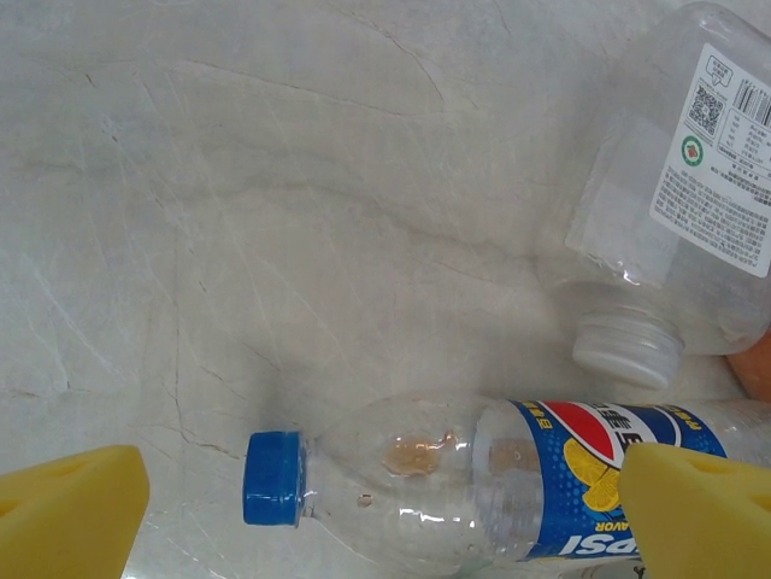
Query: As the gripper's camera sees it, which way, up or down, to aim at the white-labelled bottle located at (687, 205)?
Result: Up
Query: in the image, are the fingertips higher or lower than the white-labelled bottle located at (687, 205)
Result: Lower
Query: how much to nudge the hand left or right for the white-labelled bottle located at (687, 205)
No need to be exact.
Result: 124 millimeters right
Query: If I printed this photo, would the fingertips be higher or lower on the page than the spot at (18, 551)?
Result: Higher
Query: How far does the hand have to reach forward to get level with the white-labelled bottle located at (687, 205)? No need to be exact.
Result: 116 millimeters
